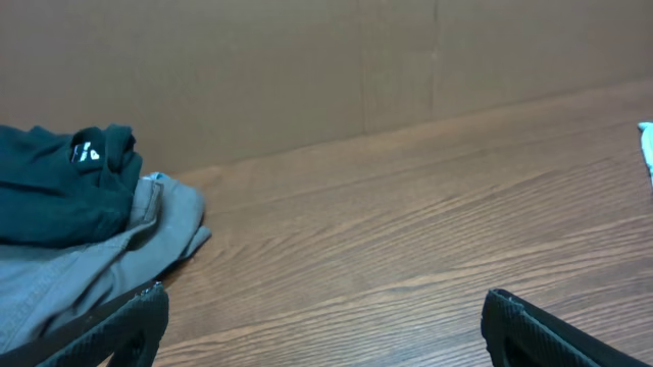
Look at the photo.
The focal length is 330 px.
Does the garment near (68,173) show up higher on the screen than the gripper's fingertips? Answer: Yes.
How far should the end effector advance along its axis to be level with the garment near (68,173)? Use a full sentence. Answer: The approach depth from the fingertips to the garment near (68,173) is about 24.6 centimeters.
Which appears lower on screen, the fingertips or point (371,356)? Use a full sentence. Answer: Point (371,356) is lower in the picture.
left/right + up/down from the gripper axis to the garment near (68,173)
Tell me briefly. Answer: Move 27.4 centimeters to the left and 7.1 centimeters down.
